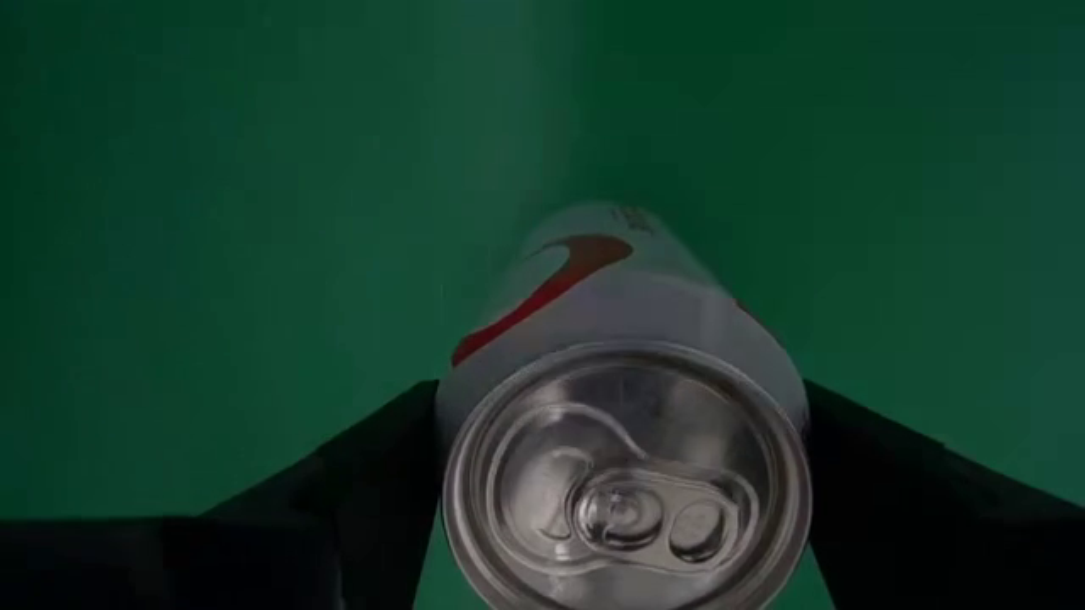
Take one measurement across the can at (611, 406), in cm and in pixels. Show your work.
Actual size ~ 5.7 cm
Endpoints: (438, 406), (806, 406)
Size in pixels = 806 - 438 = 368 px
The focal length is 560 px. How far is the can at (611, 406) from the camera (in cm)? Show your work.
Depth = focal length * actual size / size in pixels = 560 * 5.7 / 368 = 8.7 cm
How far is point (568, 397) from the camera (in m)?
0.082
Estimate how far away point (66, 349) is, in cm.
21.7
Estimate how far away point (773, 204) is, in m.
0.185
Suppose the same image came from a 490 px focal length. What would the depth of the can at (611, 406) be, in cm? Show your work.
Depth = focal length * actual size / size in pixels = 490 * 5.7 / 368 = 7.6 cm
